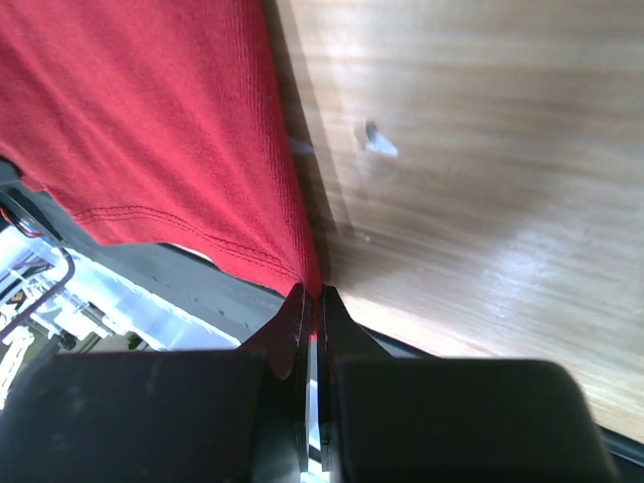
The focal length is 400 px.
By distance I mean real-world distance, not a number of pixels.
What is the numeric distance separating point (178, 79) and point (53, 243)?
1.451 feet

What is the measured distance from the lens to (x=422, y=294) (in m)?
0.13

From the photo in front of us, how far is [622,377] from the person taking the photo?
0.10 metres

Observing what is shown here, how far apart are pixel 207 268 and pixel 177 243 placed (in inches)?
1.24

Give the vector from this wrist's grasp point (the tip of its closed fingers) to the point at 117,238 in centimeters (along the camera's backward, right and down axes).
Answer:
(-9.7, -12.7, -1.9)

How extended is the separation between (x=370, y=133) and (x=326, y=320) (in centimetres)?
4.7

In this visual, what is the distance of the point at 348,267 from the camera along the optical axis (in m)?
0.14

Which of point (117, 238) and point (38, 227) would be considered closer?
point (117, 238)

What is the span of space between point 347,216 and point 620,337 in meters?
0.07

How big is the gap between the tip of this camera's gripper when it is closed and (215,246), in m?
0.05

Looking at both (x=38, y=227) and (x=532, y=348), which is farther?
(x=38, y=227)

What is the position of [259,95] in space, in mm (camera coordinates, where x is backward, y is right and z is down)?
(-90, -15, -33)

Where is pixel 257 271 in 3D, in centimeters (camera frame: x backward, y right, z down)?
(-16.6, -2.8, 1.3)

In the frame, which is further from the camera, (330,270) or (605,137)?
(330,270)

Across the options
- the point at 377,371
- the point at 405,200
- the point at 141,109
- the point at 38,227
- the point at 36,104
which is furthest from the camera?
the point at 38,227

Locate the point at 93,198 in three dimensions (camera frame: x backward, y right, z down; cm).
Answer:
(-22.1, -13.0, -2.4)

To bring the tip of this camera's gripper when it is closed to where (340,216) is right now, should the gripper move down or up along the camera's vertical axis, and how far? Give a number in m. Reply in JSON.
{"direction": "up", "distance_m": 0.025}

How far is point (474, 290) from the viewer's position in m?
0.11

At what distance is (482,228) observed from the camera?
9.0 centimetres

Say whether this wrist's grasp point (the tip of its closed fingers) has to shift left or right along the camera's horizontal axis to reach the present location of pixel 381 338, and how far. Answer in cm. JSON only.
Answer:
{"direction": "right", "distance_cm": 2.8}

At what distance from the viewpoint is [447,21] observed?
60 millimetres

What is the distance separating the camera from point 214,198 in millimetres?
142

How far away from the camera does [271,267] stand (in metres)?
0.16

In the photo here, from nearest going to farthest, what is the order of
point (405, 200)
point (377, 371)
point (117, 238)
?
1. point (377, 371)
2. point (405, 200)
3. point (117, 238)

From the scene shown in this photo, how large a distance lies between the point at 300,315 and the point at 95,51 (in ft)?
0.33

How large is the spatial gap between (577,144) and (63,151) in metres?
0.22

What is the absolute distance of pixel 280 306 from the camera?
0.678ft
